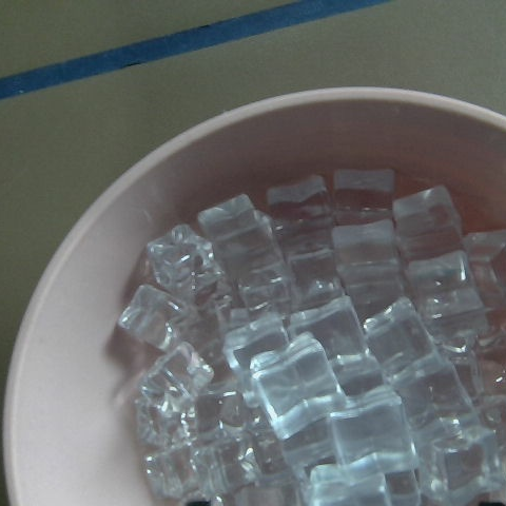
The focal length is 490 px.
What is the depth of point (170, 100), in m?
0.233
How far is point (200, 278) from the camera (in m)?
0.178
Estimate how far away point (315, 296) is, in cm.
18.1
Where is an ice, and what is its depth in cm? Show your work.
Position in the image: (364, 192)
Endpoints: (334, 196), (392, 196)
Size in pixels = 392 − 334 = 58 px
True size ≈ 2.2 cm
Depth = focal length × true size / size in pixels = 490 × 2.2 / 58 = 18.6 cm
